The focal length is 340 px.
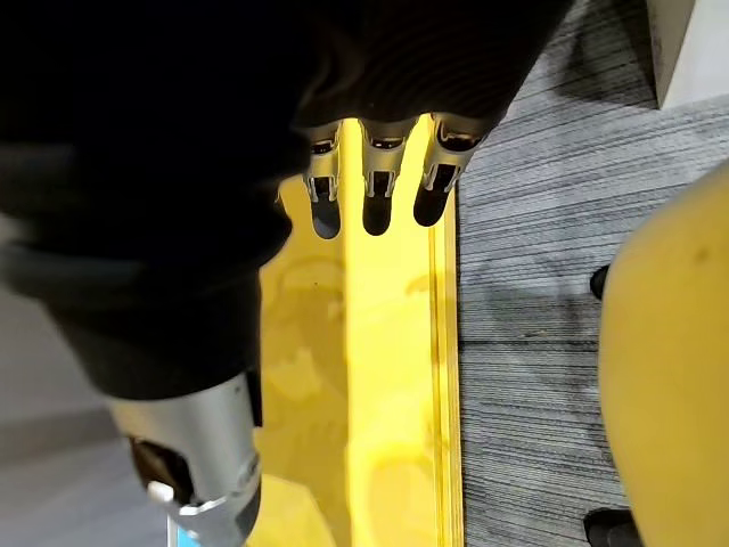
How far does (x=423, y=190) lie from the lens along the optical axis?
0.141 m

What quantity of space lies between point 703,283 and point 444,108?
0.144 metres

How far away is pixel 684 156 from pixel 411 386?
458 millimetres

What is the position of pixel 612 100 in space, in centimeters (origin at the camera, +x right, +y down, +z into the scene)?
(35.8, -25.8, 47.5)

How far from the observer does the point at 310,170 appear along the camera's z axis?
129 millimetres

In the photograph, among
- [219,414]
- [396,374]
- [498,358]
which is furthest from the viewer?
[498,358]

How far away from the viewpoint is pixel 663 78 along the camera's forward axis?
16.30 inches

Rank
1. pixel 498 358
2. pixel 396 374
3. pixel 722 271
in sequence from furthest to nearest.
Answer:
pixel 498 358 > pixel 396 374 > pixel 722 271

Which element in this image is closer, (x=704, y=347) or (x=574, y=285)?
(x=704, y=347)

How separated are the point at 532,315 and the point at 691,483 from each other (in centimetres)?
42.8

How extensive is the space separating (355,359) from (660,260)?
0.359 m

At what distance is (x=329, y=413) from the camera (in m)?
0.483

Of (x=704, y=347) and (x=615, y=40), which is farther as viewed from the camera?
(x=615, y=40)

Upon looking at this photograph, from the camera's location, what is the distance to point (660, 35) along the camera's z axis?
399 mm

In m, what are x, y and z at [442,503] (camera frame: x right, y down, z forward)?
(0.114, 0.280, 0.447)

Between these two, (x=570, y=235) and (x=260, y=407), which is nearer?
(x=260, y=407)

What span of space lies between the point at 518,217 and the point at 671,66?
23.7 cm

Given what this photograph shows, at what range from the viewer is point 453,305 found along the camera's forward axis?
465mm

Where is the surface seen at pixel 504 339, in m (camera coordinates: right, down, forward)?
(0.244, 0.085, 0.563)

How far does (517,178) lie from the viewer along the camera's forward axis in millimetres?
545

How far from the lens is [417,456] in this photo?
0.452 metres

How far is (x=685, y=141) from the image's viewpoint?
433 millimetres

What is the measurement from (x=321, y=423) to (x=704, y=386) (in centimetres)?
42.7
